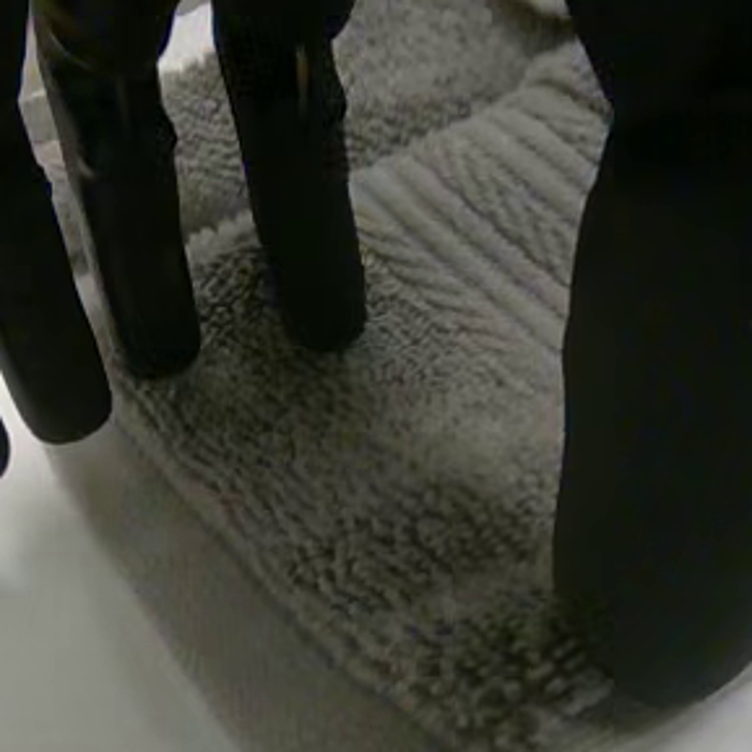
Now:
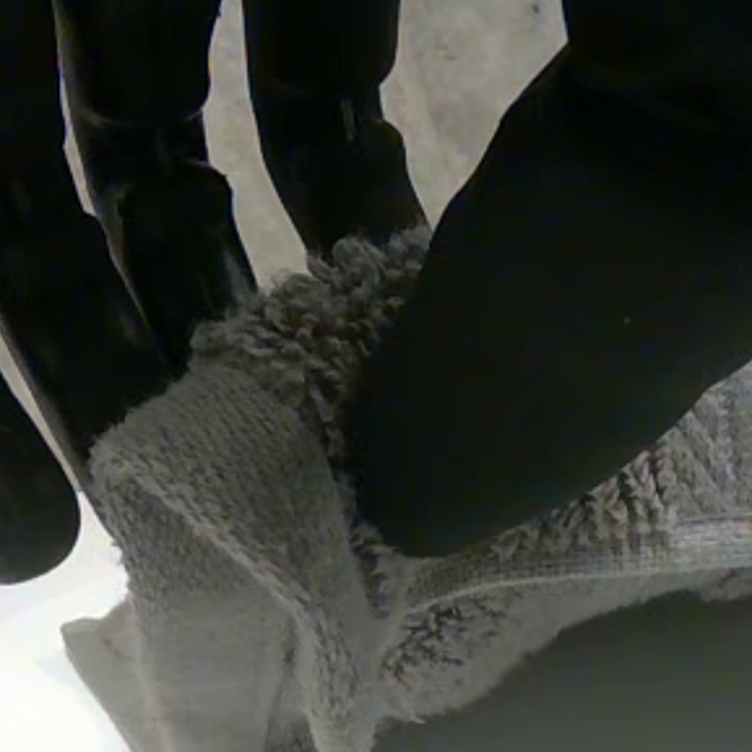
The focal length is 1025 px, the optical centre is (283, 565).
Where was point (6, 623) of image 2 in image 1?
out of view
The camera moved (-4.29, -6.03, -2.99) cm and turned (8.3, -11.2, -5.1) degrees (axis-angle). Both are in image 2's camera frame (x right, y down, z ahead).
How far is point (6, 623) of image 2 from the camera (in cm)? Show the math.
In image 1: out of view, so can't triangulate
Depth: about 48.5 cm
